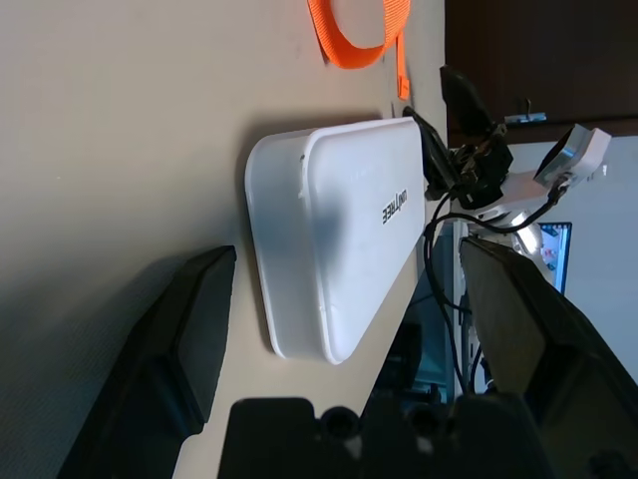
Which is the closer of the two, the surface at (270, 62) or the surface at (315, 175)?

The surface at (315, 175) is closest.

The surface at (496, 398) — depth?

63 mm, roughly.

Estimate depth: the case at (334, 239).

Approximately 140 mm.

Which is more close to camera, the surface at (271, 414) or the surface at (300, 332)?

I'd say the surface at (271, 414).

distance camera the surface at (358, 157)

About 160 mm.

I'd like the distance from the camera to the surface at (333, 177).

Estimated at 136 mm.

